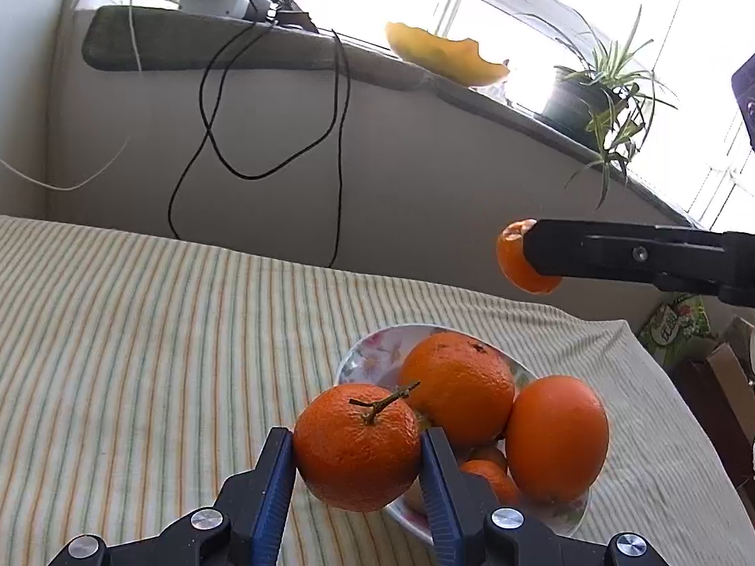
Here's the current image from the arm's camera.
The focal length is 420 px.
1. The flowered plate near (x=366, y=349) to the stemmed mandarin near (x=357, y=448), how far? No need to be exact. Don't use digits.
Sixteen centimetres.
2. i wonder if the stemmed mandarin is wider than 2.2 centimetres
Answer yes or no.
Yes.
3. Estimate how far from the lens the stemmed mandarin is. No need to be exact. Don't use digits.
Ten centimetres.
